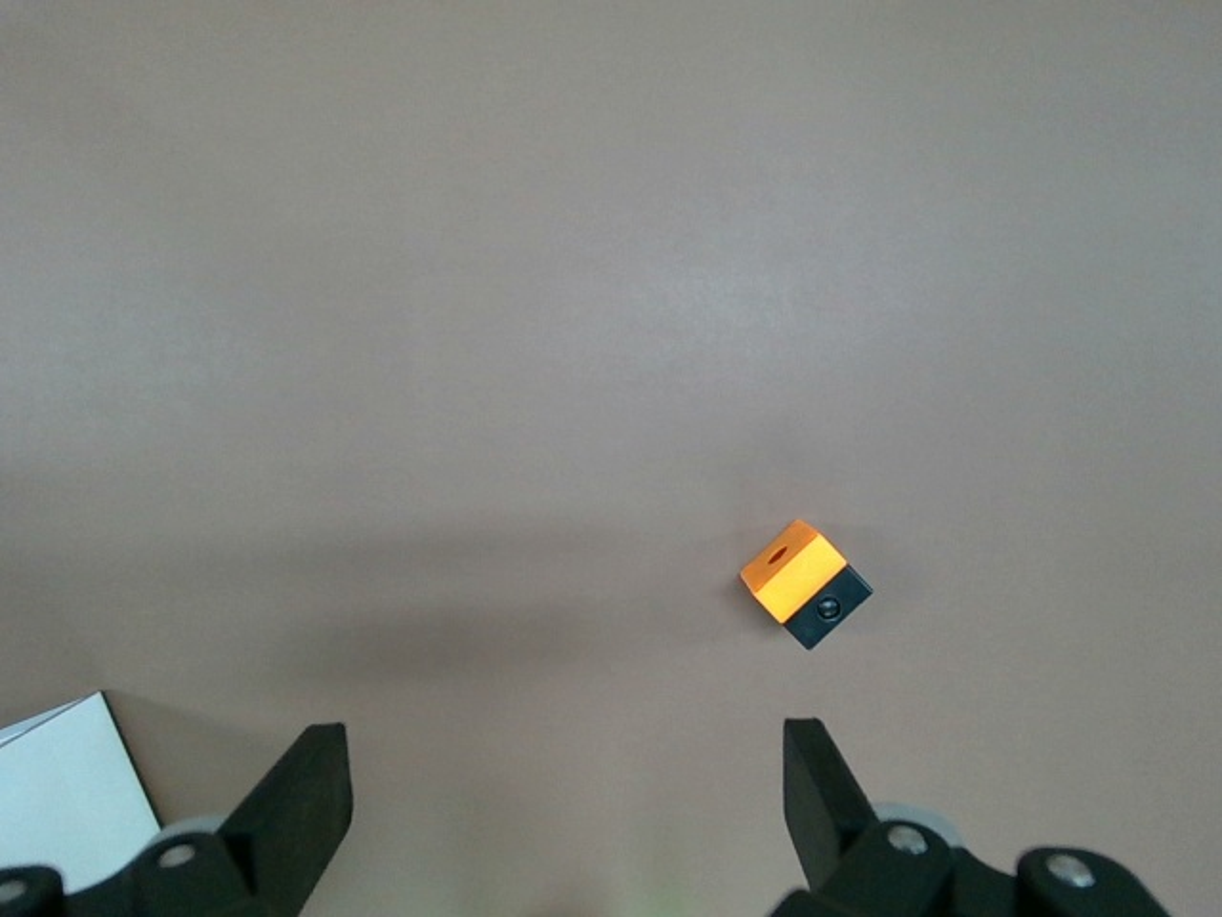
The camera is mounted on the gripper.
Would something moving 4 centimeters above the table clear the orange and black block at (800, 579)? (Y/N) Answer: N.
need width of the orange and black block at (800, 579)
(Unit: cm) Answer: 7.3 centimeters.
